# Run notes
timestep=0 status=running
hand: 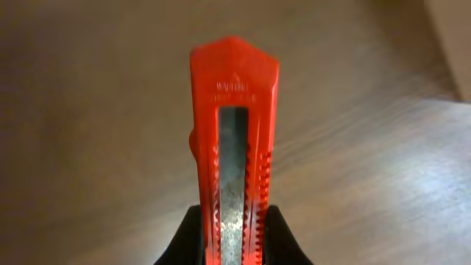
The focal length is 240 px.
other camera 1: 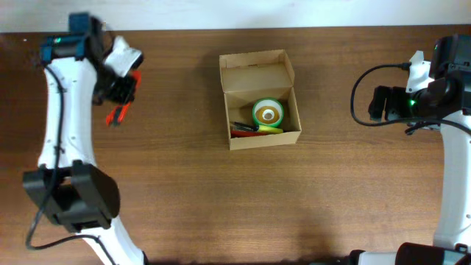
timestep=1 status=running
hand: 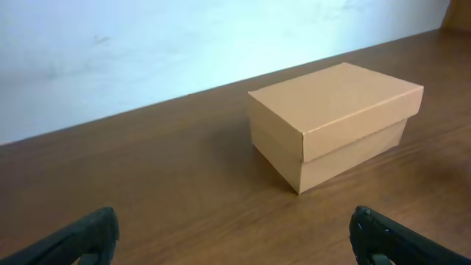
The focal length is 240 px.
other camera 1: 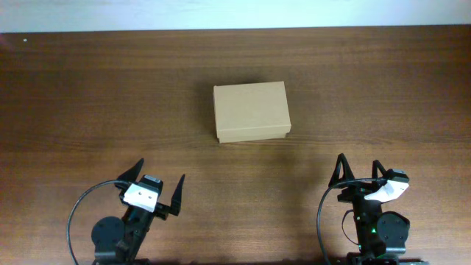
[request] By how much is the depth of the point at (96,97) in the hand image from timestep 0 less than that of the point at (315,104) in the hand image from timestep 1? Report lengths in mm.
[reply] 42 mm.
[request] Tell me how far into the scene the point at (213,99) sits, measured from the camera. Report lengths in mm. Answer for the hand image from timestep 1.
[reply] Approx. 594 mm.
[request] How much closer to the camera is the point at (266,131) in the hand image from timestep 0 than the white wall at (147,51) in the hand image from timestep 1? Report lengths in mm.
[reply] 476 mm.
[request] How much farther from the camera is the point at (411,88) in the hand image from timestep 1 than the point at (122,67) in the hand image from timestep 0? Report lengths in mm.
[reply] 54 mm.
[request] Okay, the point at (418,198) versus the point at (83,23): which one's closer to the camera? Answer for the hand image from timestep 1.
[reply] The point at (418,198).
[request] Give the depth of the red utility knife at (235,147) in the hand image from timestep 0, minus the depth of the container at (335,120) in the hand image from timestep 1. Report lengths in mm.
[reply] -201 mm.
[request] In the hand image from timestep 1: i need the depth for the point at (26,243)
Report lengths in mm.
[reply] Approx. 309 mm.
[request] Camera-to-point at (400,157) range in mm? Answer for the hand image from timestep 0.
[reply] Approx. 279 mm.
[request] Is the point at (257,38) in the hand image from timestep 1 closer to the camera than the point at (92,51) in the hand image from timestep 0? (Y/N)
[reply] N.
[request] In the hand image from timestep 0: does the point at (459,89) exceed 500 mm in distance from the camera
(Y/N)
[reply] N.
